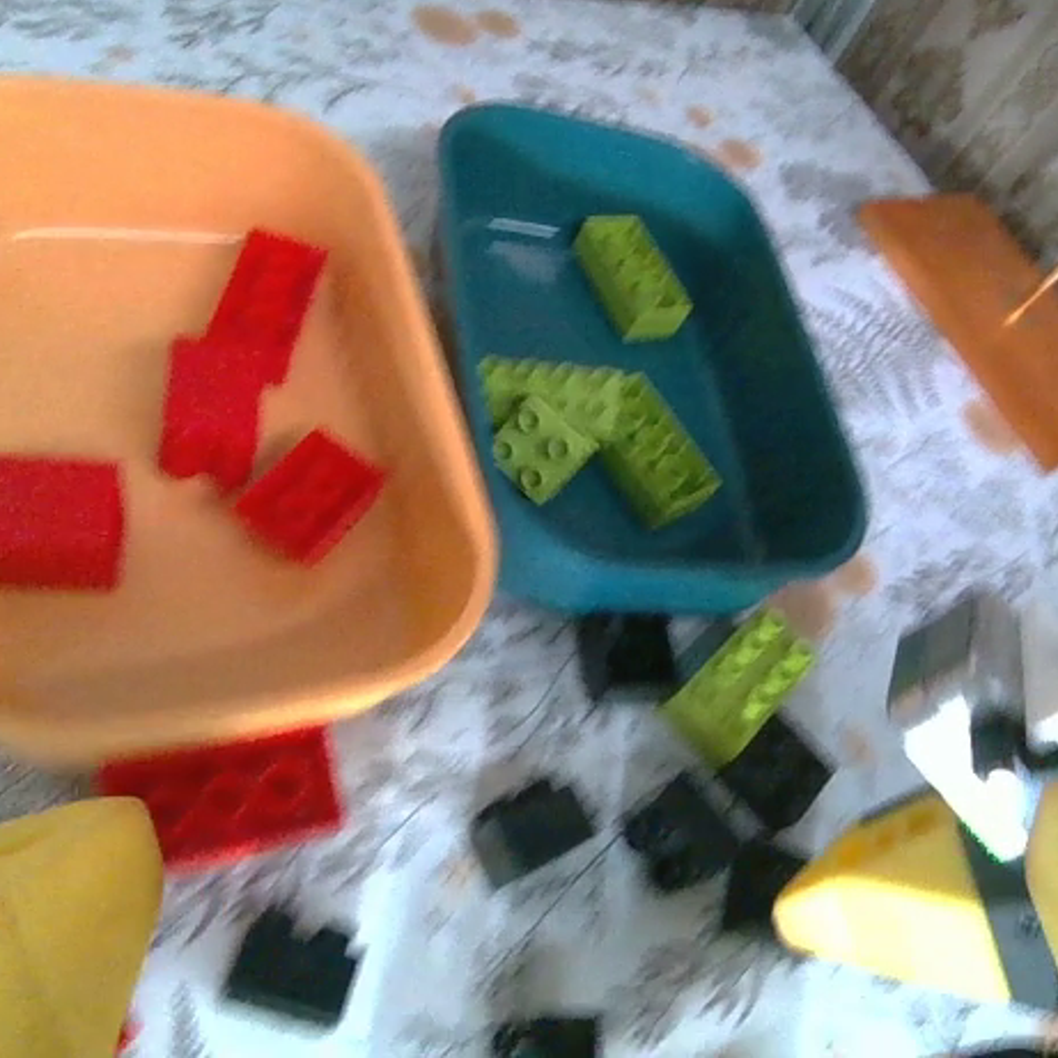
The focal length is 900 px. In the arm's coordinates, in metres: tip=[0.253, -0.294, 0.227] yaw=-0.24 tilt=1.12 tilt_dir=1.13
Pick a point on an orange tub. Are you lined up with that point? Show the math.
Orange tub: at (53, 221)
Where the gripper would land if lowered straight down: (324, 1024)
Offset right in the picture ≈ -0.147 m
Offset up in the picture ≈ 0.269 m
Picture right, in the arm's axes = (cos(yaw), sin(yaw)) = (cos(-0.24), sin(-0.24)) = (0.971, -0.238)
Picture up, in the arm's axes = (-sin(yaw), cos(yaw)) = (0.238, 0.971)
Move = offset right × picture right + offset up × picture up = -0.147 × (0.971, -0.238) + 0.269 × (0.238, 0.971) = (-0.079, 0.296) m
Goal = tip + move = (0.253, -0.294) + (-0.079, 0.296) = (0.174, 0.002) m
Distance to move = √((-0.079)² + 0.296²) = 0.306 m
Lined up (within 0.02 m)? 0.306 ≥ 0.02, so no
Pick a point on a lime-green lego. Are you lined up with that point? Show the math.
Lime-green lego: at (629, 276)
Where the gripper would land if lowered straight down: (324, 1024)
Offset right in the picture ≈ 0.097 m
Offset up in the picture ≈ 0.327 m
Picture right, in the arm's axes = (cos(yaw), sin(yaw)) = (cos(-0.24), sin(-0.24)) = (0.971, -0.238)
Picture up, in the arm's axes = (-sin(yaw), cos(yaw)) = (0.238, 0.971)
Move = offset right × picture right + offset up × picture up = 0.097 × (0.971, -0.238) + 0.327 × (0.238, 0.971) = (0.172, 0.294) m
Goal = tip + move = (0.253, -0.294) + (0.172, 0.294) = (0.425, 0.000) m
Distance to move = √(0.172² + 0.294²) = 0.341 m
Lined up (within 0.02 m)? 0.341 ≥ 0.02, so no
